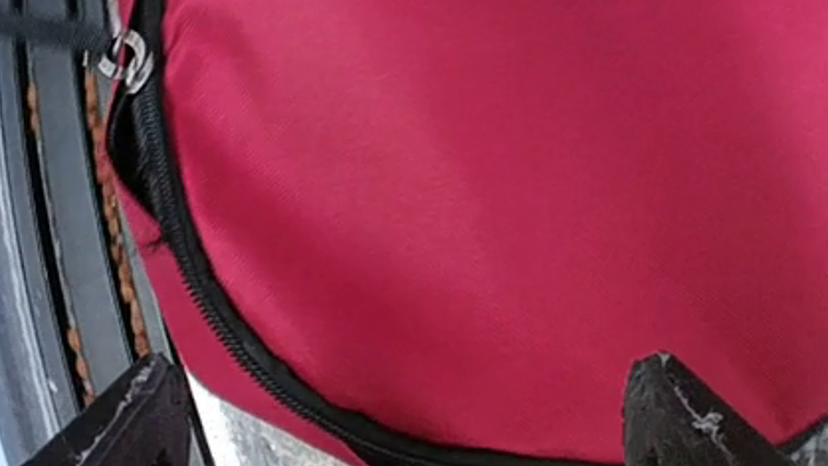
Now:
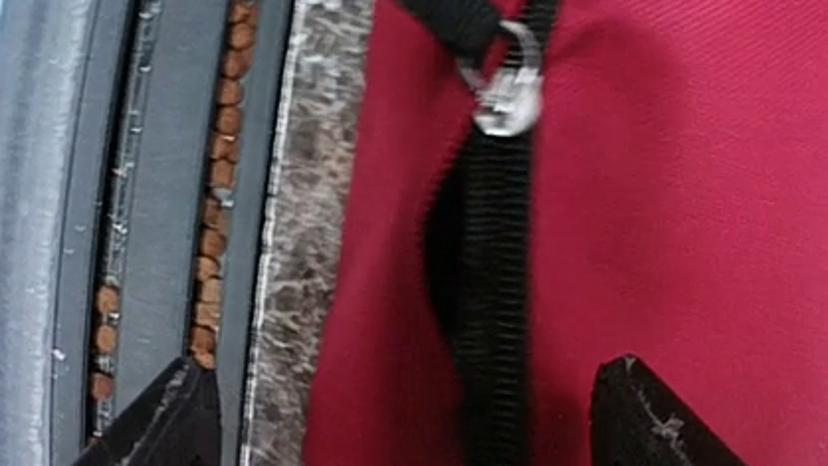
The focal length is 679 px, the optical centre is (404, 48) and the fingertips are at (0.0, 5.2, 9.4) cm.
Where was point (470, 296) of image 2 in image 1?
[150, 190]
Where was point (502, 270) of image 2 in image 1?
[156, 165]
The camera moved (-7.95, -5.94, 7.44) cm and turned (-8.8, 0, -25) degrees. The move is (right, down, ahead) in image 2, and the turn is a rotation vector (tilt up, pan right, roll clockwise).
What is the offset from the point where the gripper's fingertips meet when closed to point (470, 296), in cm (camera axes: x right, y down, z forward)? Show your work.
Match in image 1: (150, 190)
Lens distortion: large, but it has little effect on this depth
Without the rotation = (150, 190) rotated by (8.8, 0, 25) degrees = (138, -32)
Shift in x = 138 - 470 = -332 px
Pixels from centre = 138 - 404 = -266 px
Depth = (focal length * move right - pixels from centre * move ahead) / shift = (679 * (-7.95) - (-266) * 7.44) / (-332) = (-5398.05 - (-1979.04)) / (-332) = -3419.01 / (-332) = 10.3 cm
Right of the camera: about 1.1 cm
Down from the camera: about 3.9 cm
Offset = (right, down, depth) - fingertips = (1.1, 3.9, 10.3) - (0.0, 5.2, 9.4) = (1.1, -1.3, 0.9) cm
Between the fingers? maybe
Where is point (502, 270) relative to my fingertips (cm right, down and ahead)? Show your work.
Match in image 1: (156, 165)
Lens distortion: small
Without the rotation = (156, 165) rotated by (8.8, 0, 25) degrees = (153, -52)
Shift in x = 153 - 502 = -349 px
Pixels from centre = 153 - 404 = -251 px
Depth = (focal length * move right - pixels from centre * move ahead) / shift = (679 * (-7.95) - (-251) * 7.44) / (-349) = (-5398.05 - (-1867.44)) / (-349) = -3530.61 / (-349) = 10.1 cm
Right of the camera = (x - centre x) * depth / focal length = (502 - 404) * 10.1 / 679 = 1.5 cm
Down from the camera = (y - centre y) * depth / focal length = (270 - 48) * 10.1 / 679 = 3.3 cm
Offset = (right, down, depth) - fingertips = (1.5, 3.3, 10.1) - (0.0, 5.2, 9.4) = (1.5, -1.9, 0.7) cm
Between the fingers? maybe
